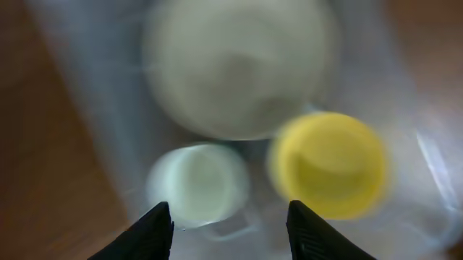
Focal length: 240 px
> Which way must you shift to be aligned with the cup at pixel (199, 180): left or right?
left
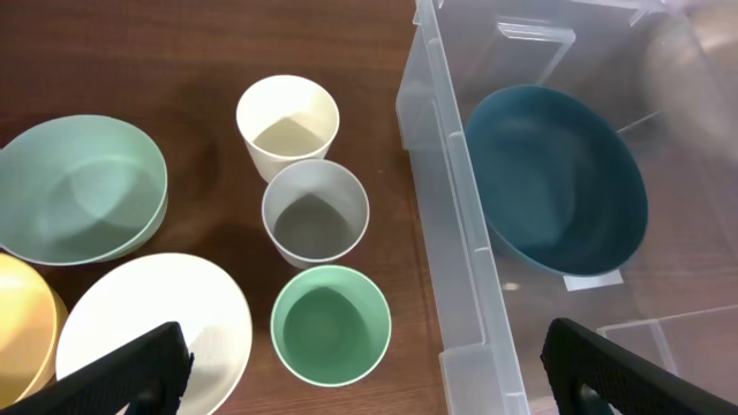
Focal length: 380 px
> Which way must you shift to be aligned with the grey cup at pixel (316, 212): left or right?
left
